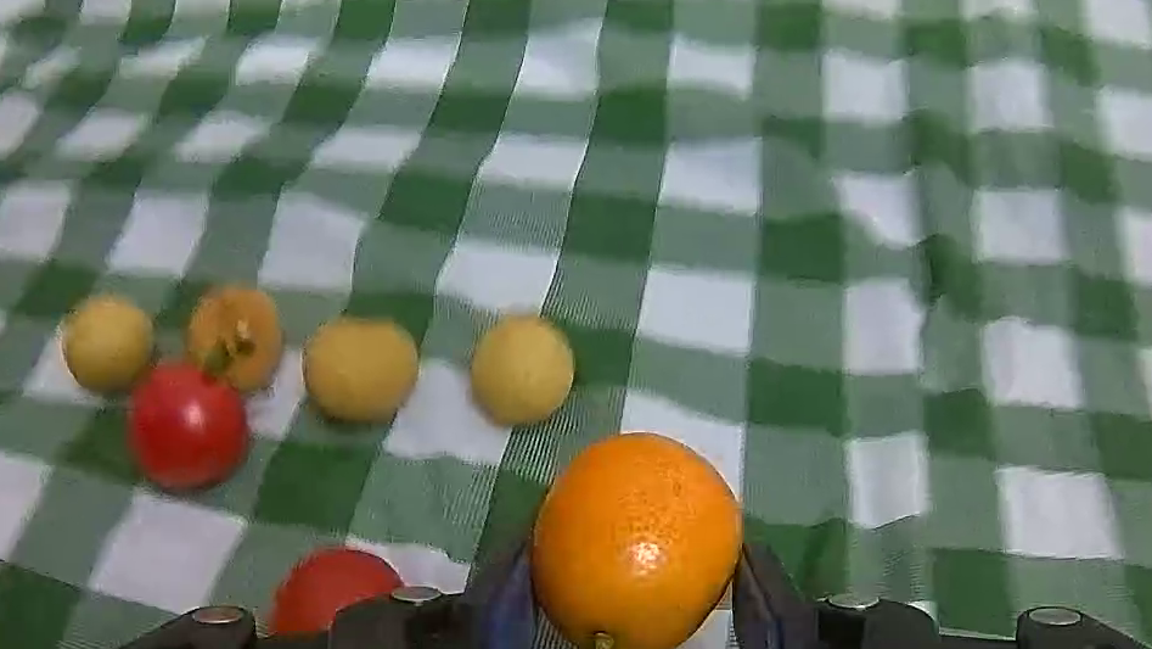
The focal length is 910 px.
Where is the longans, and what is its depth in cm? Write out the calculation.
Position in the image: (359, 369)
Edge pixels: (303, 371), (419, 371)
Span in the image = 419 − 303 = 116 px
Physical span ≈ 3.0 cm
Depth = focal length × physical span / span in the image = 910 × 3.0 / 116 = 23.5 cm
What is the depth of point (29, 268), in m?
0.26
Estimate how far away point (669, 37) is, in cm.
34.1
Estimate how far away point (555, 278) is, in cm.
26.9
